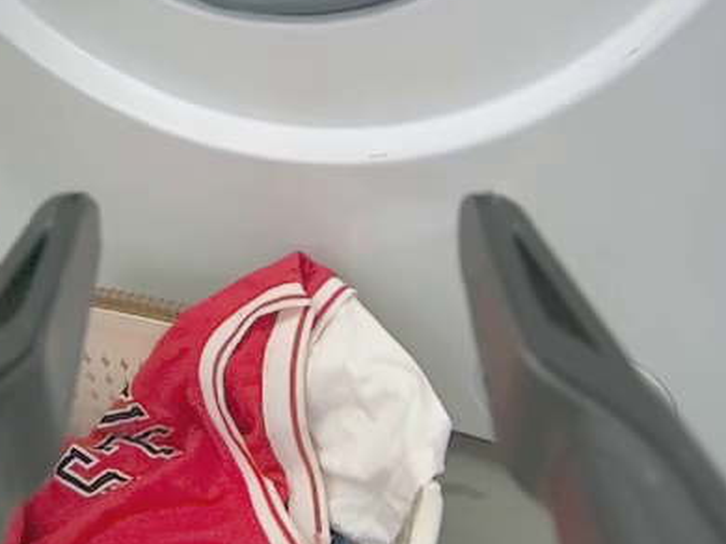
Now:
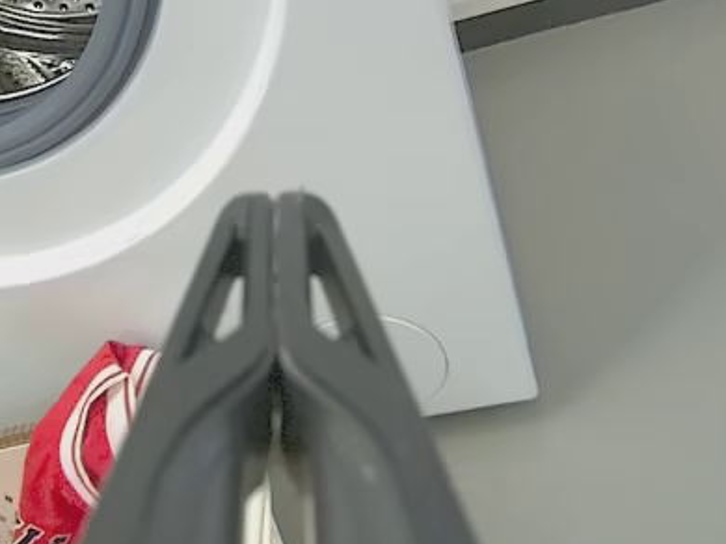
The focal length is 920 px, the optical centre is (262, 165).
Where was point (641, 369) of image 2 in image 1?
out of view
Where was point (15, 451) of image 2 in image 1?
[148, 324]
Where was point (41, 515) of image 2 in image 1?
[154, 400]
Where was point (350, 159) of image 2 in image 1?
[703, 173]
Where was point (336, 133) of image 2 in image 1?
[704, 136]
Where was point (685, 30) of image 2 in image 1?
out of view
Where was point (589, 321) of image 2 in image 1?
out of view
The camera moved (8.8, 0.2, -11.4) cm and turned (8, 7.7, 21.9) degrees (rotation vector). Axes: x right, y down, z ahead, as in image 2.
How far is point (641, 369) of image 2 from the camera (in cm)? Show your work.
Same point in image 1: out of view, so can't triangulate
Depth ≈ 68.9 cm
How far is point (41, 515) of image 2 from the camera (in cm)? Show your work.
Same point in image 1: (154, 400)
Lens distortion: small
With the camera's turn undone = (154, 400) rotated by (-8, -7.7, -21.9) degrees = (149, 596)
Shift in x = 149 - 41 = 108 px
Pixels from centre = 149 - 262 = -113 px
Depth = (focal length · move right - pixels from centre · move ahead) / shift = (920 · 8.8 - (-113) · (-11.4)) / 108 = (8096 - 1288.2) / 108 = 6807.8 / 108 = 63.0 cm
